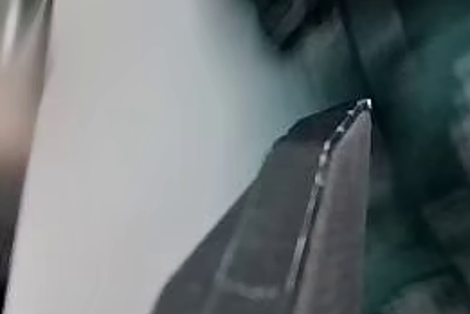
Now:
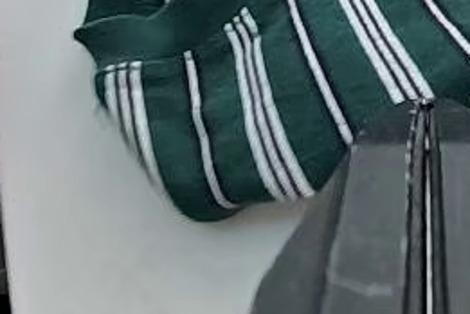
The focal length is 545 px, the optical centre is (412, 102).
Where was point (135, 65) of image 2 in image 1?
moved
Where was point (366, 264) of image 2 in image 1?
on the gripper
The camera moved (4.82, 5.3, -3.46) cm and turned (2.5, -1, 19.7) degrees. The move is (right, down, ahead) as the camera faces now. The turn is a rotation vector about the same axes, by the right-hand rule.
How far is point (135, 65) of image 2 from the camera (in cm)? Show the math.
Same point in image 1: it moved, so can't triangulate
Depth by eye ≈ 16.4 cm
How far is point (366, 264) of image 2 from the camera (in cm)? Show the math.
Same point in image 1: it moves with the camera, so can't triangulate
Depth by eye ≈ 6.0 cm
